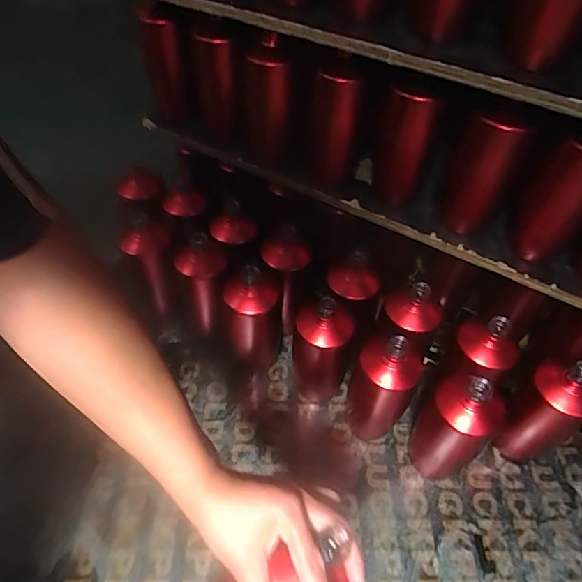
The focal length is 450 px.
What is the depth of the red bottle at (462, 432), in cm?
58.4
